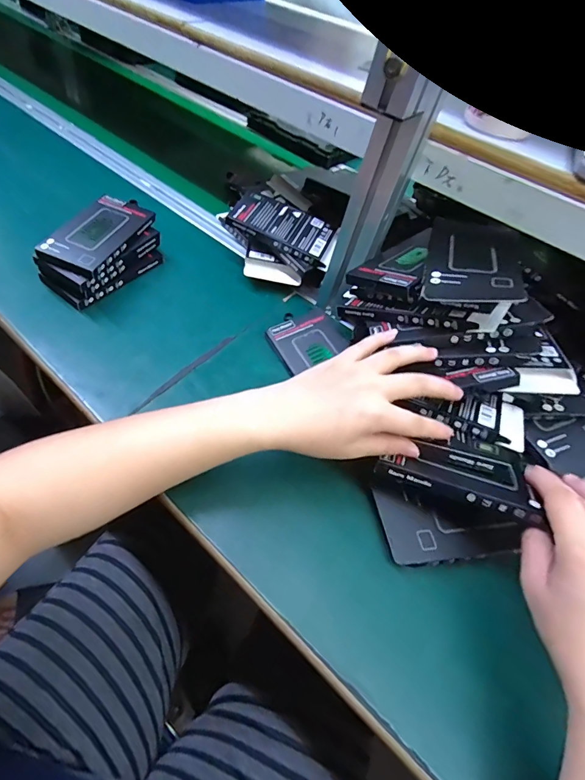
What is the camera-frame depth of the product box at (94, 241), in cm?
49.3
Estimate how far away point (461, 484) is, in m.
0.318
